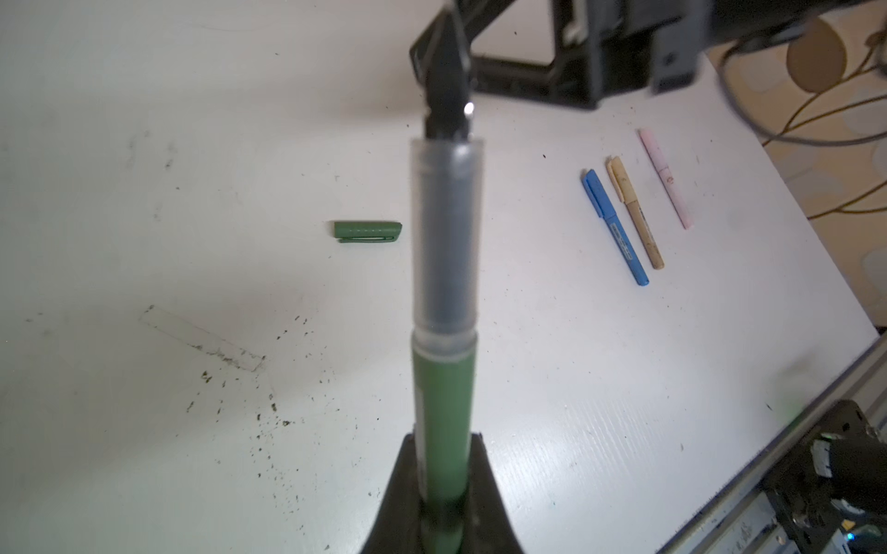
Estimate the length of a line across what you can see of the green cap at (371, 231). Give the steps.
Real size ≈ 5.6 cm
Edges: (334, 231), (400, 231)
Size in the image = 400 - 334 = 66 px
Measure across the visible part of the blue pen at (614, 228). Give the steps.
Real size ≈ 13.5 cm
Edges: (586, 174), (644, 285)
Size in the image = √((644 - 586)² + (285 - 174)²) = 125 px
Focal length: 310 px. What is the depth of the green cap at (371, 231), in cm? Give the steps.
Distance = focal length · real size / size in the image = 310 · 5.6 / 66 = 26.3 cm
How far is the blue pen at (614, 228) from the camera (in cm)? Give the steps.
Distance = focal length · real size / size in the image = 310 · 13.5 / 125 = 33.5 cm
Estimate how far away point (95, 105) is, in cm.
24.5
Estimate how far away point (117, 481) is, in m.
0.189
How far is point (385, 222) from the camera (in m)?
0.277
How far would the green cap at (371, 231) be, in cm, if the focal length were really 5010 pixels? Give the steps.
Distance = focal length · real size / size in the image = 5010 · 5.6 / 66 = 425.1 cm
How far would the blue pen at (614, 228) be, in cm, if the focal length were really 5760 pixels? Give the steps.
Distance = focal length · real size / size in the image = 5760 · 13.5 / 125 = 622.1 cm
